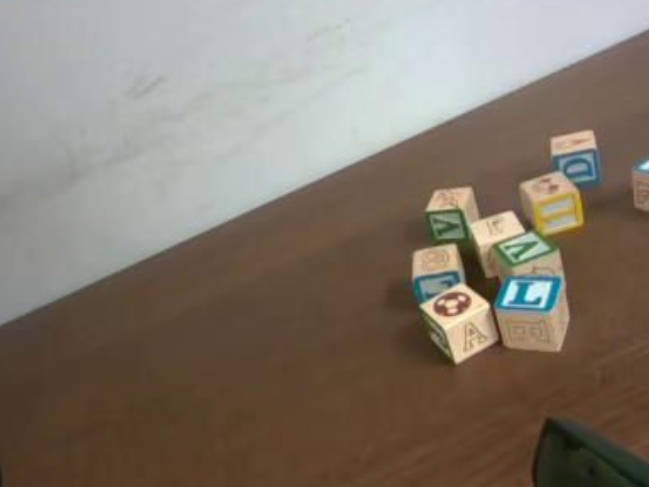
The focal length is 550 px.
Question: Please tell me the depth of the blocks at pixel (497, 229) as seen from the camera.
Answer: 377 millimetres.

